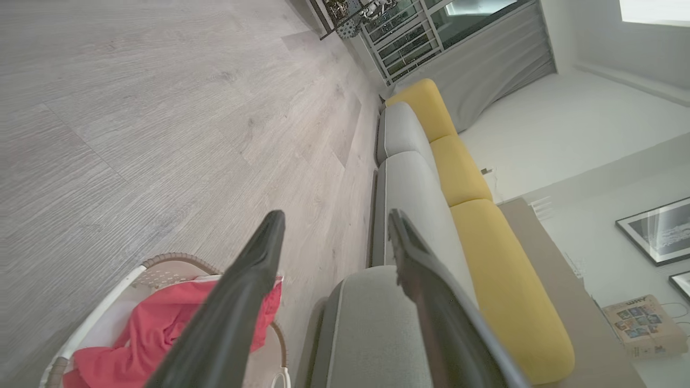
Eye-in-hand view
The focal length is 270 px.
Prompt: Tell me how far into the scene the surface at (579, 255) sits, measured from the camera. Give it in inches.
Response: approx. 74.3 inches

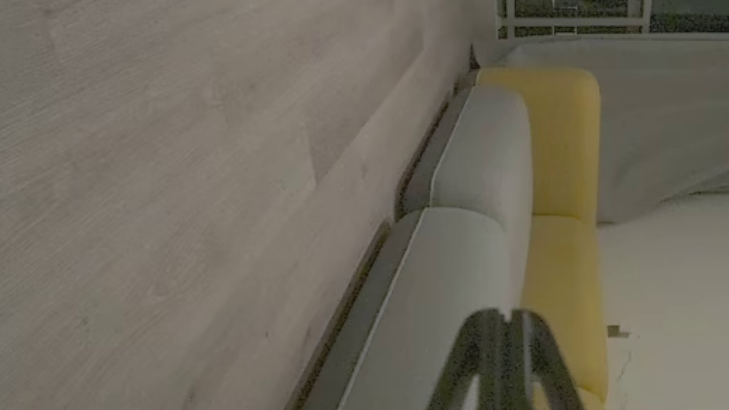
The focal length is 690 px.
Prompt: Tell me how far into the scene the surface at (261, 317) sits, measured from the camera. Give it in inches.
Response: approx. 49.0 inches

